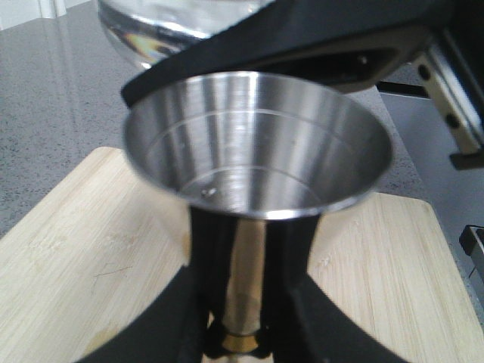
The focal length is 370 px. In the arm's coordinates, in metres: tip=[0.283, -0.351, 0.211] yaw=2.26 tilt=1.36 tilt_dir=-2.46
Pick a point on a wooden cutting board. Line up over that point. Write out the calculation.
Wooden cutting board: at (91, 256)
Spot straight below the gripper: (241, 272)
Error right in the picture ~ -0.083 m
Error up in the picture ~ 0.076 m
Picture right, in the arm's axes = (cos(yaw), sin(yaw)) = (cos(2.26), sin(2.26)) = (-0.636, 0.772)
Picture up, in the arm's axes = (-sin(yaw), cos(yaw)) = (-0.772, -0.636)
Move = error right * picture right + error up * picture up = -0.083 * (-0.636, 0.772) + 0.076 * (-0.772, -0.636) = (-0.006, -0.112) m
New position = tip + move = (0.283, -0.351) + (-0.006, -0.112) = (0.277, -0.463) m
Distance to move = sqrt((-0.006)**2 + (-0.112)**2) = 0.112 m
Lined up before the move (within 0.02 m)? 0.112 >= 0.02, so no
